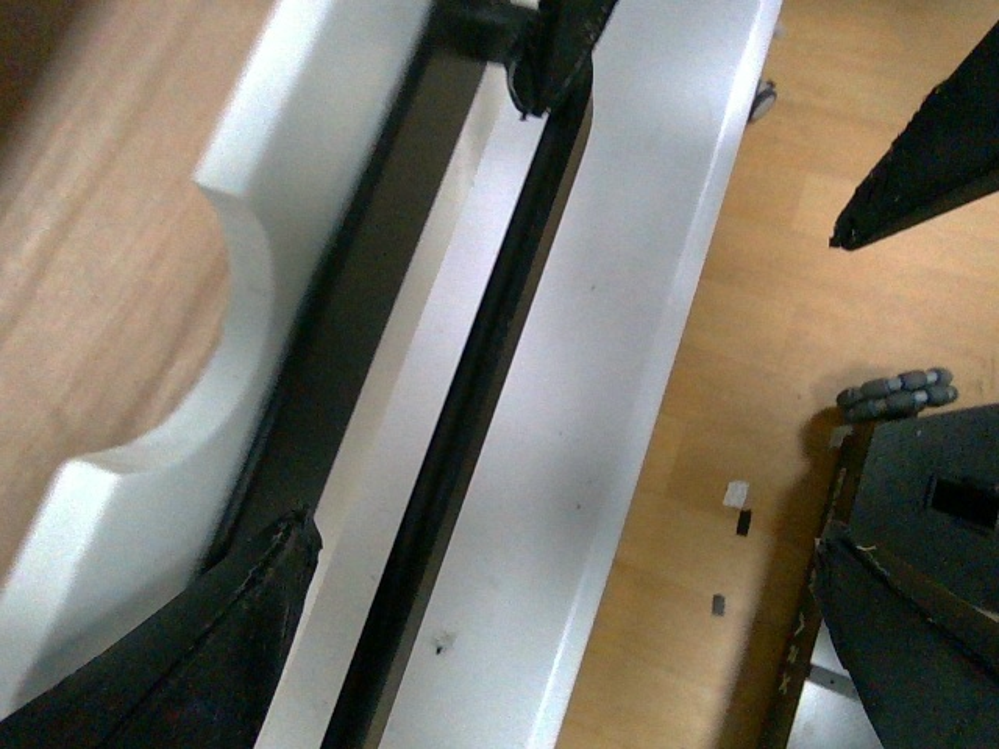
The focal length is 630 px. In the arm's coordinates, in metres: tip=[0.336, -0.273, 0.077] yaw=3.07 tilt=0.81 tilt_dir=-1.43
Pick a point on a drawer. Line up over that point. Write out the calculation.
Drawer: pixel (322, 110)
Going straight down, the gripper lands at: (599, 539)
Offset right in the picture ≈ -0.031 m
Offset up in the picture ≈ 0.057 m
Picture right, in the arm's axes = (cos(yaw), sin(yaw)) = (cos(3.07), sin(3.07)) = (-0.997, 0.072)
Picture up, in the arm's axes = (-sin(yaw), cos(yaw)) = (-0.072, -0.997)
Move = offset right × picture right + offset up × picture up = -0.031 × (-0.997, 0.072) + 0.057 × (-0.072, -0.997) = (0.027, -0.059) m
Target = tip + move = (0.336, -0.273) + (0.027, -0.059) = (0.363, -0.332) m
Distance to move = √(0.027² + (-0.059)²) = 0.065 m
Lined up to begin with (within 0.02 m)? 0.065 ≥ 0.02, so no
